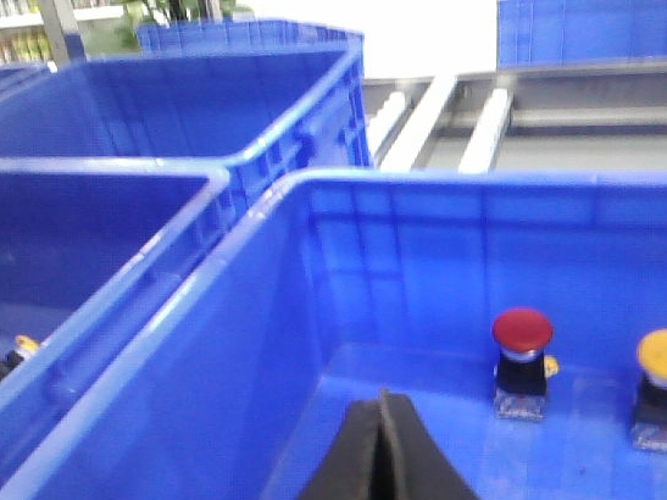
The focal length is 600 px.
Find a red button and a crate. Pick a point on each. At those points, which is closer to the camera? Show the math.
Red button: at (522, 329), depth ≈ 39.5 cm
Crate: at (540, 31), depth ≈ 130.8 cm
Depths: 39.5 < 130.8
Closer to the camera: red button
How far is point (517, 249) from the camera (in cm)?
41.3
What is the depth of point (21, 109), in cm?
74.4
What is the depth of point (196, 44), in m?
1.486
